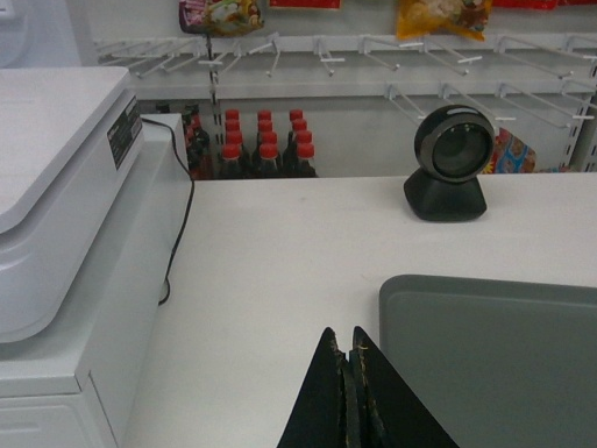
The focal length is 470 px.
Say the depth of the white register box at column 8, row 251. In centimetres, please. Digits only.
22.2
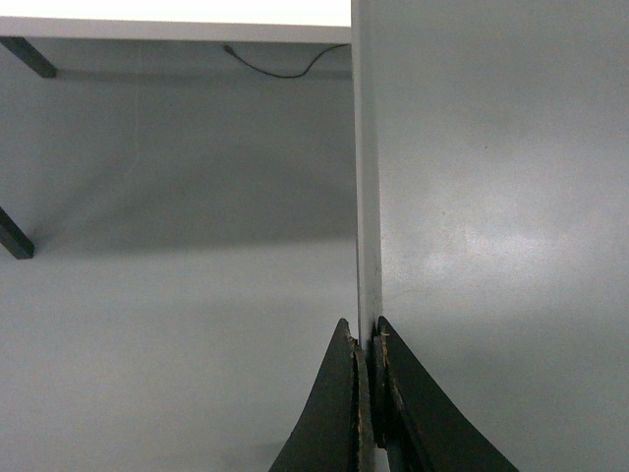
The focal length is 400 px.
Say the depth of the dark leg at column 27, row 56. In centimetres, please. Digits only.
106.2
